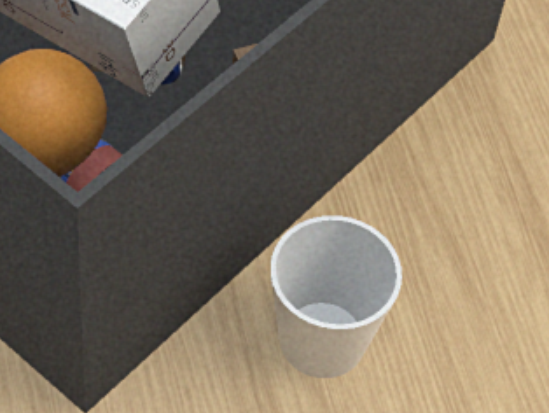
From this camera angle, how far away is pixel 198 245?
97.0 cm

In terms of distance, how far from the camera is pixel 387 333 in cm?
103.9

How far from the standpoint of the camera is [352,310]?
1.04 meters

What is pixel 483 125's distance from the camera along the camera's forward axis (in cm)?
113.4

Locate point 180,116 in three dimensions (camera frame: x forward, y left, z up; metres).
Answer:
(0.846, 0.047, 0.045)

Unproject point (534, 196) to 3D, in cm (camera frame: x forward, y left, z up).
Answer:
(110.4, -17.1, 0.6)

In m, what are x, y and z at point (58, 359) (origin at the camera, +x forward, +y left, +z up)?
(0.967, 0.123, -0.087)

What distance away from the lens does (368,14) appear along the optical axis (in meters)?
0.95

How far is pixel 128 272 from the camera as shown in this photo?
2.990 feet

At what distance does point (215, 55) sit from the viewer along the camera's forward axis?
3.759 ft

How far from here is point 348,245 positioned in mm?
1000

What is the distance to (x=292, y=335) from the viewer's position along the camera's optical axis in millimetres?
978
